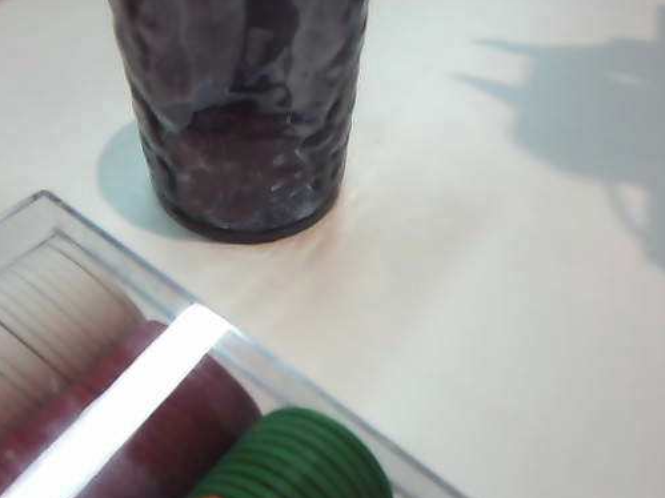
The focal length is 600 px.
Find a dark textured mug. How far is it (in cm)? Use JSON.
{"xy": [240, 107], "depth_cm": 16.8}
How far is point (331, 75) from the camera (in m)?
0.17
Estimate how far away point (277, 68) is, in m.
0.16
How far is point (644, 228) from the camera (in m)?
0.22
